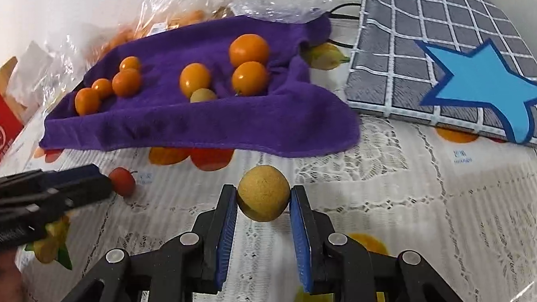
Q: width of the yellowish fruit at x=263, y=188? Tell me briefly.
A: It measures about 25 mm.
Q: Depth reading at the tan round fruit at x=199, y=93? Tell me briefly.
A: Roughly 214 mm.
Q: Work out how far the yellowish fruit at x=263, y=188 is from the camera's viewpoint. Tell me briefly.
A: Somewhere near 111 mm.
